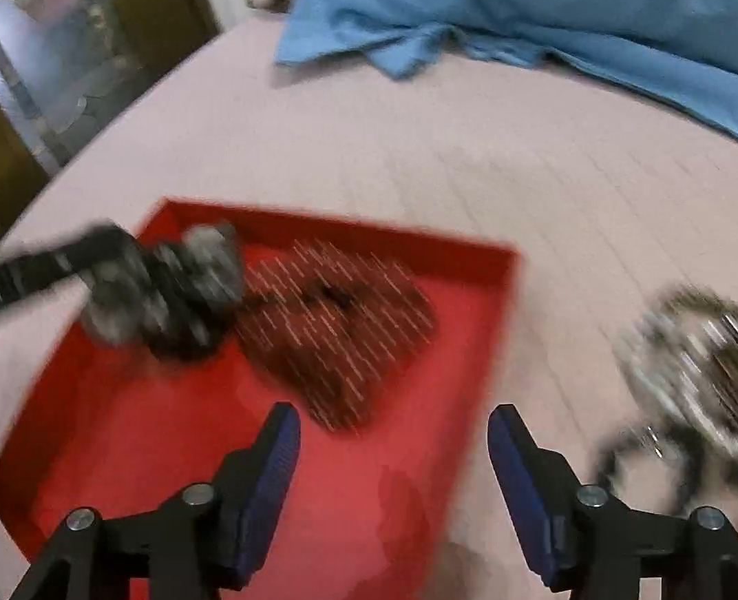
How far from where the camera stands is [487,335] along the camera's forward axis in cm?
18.9

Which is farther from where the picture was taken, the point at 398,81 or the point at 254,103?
the point at 254,103

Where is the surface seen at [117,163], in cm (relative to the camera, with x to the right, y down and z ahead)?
(-30.0, -16.0, 41.8)

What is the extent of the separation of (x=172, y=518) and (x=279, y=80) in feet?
1.502

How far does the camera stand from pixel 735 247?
0.601ft

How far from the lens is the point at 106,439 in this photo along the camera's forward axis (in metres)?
0.195

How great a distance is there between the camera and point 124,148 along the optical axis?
1.448ft

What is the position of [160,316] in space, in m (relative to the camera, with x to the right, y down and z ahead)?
(-0.099, 0.008, 0.183)

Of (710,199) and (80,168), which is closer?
(710,199)

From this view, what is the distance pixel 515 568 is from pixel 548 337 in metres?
0.105

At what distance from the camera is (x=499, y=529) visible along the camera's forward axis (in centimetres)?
14.2

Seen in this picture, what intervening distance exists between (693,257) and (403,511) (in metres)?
0.206

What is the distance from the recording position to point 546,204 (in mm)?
234

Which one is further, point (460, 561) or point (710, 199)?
point (710, 199)

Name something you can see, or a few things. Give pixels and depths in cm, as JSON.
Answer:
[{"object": "dotted maroon scrunchie", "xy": [332, 336], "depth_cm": 18.2}]

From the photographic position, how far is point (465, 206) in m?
0.246

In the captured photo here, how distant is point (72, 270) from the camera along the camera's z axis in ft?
0.463

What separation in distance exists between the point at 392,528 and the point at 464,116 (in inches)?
11.44
